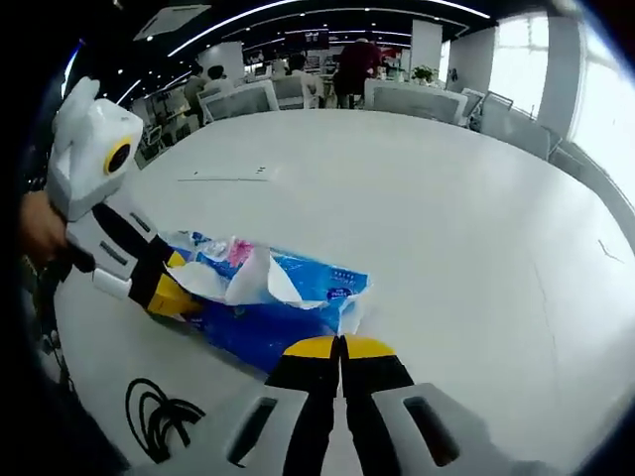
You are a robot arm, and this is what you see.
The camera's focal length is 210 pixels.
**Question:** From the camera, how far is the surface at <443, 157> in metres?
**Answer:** The surface at <443, 157> lies at roughly 0.433 metres from the camera.

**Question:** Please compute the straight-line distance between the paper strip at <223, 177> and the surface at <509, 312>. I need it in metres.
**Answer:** The real-world distance between the paper strip at <223, 177> and the surface at <509, 312> is approximately 0.555 metres.

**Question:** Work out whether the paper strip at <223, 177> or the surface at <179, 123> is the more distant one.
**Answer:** Between the paper strip at <223, 177> and the surface at <179, 123>, the greater distance from the camera belongs to the surface at <179, 123>.

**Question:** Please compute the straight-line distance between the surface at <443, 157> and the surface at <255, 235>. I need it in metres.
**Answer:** The straight-line distance between the surface at <443, 157> and the surface at <255, 235> is 0.450 metres.

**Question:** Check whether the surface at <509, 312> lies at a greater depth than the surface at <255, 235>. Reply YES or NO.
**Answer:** NO.

